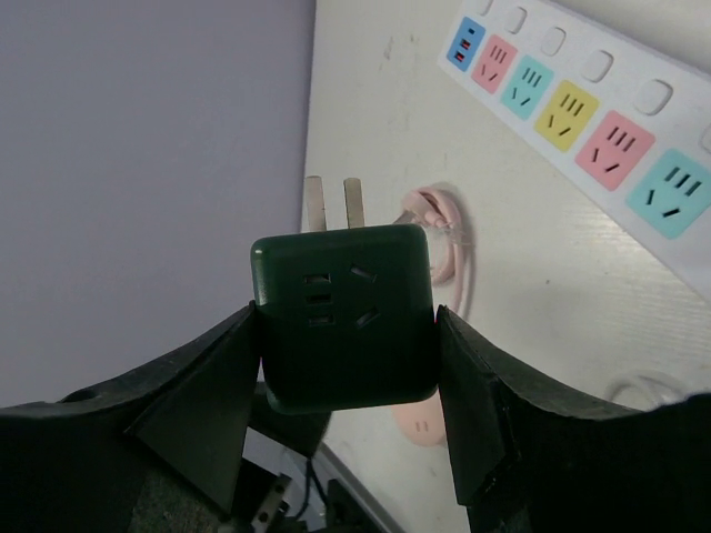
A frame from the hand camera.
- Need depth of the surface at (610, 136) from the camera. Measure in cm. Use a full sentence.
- In this image, the depth of the surface at (610, 136) is roughly 24.1 cm.
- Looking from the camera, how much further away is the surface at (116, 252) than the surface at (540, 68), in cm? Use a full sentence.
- The camera's distance to the surface at (116, 252) is greater than its distance to the surface at (540, 68) by 33.3 cm.
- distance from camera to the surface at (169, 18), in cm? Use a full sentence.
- Seen from the camera, the surface at (169, 18) lies at a depth of 62.7 cm.
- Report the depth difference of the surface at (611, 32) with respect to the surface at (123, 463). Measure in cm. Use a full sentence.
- From the viewpoint, the surface at (611, 32) is farther than the surface at (123, 463) by approximately 18.0 cm.
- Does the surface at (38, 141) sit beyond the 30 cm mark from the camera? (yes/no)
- yes
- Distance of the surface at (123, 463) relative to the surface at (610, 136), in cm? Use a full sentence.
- Between the surface at (610, 136) and the surface at (123, 463), the distance is 26.8 cm.
